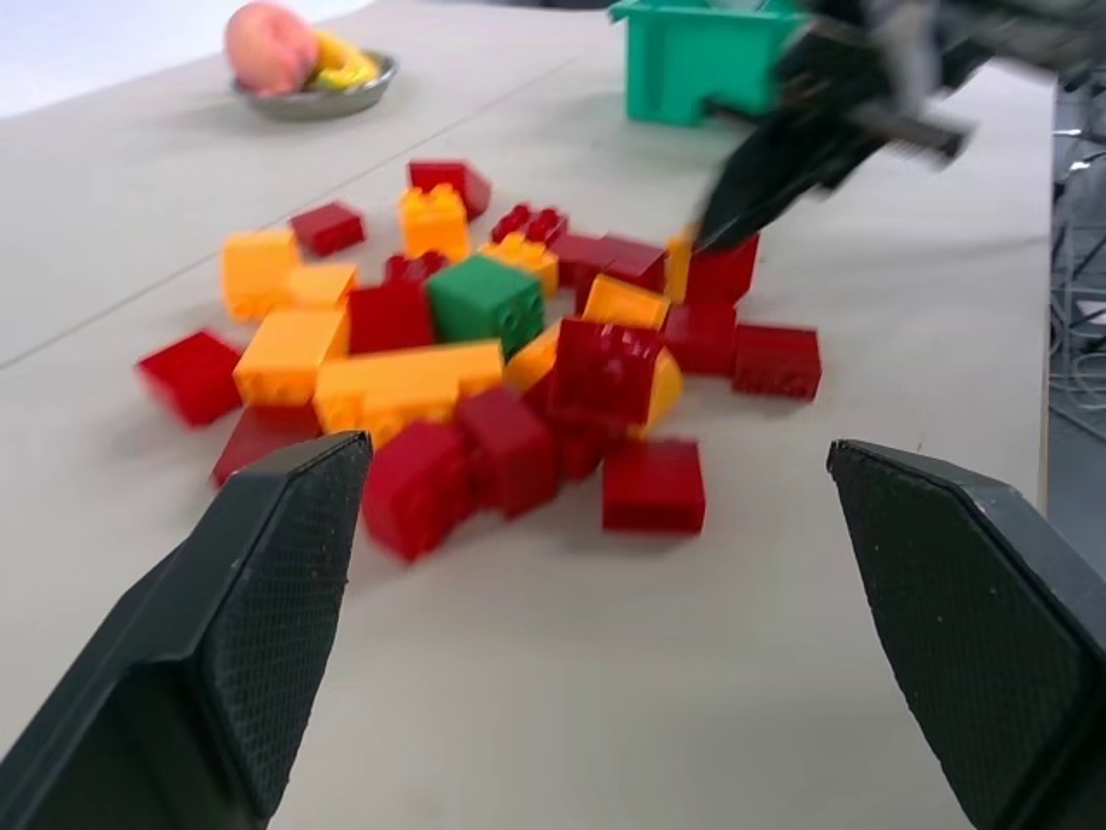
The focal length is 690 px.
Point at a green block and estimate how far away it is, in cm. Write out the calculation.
Location: (481, 298)
Endpoints: (429, 290), (543, 318)
Size in pixels = sqrt((543 - 429)^2 + (318 - 290)^2) = 117 px
Physical size: about 4.9 cm
Depth = focal length * physical size / size in pixels = 690 * 4.9 / 117 = 28.9 cm
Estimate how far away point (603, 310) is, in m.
0.286
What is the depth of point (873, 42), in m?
0.234
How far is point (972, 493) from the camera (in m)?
0.074
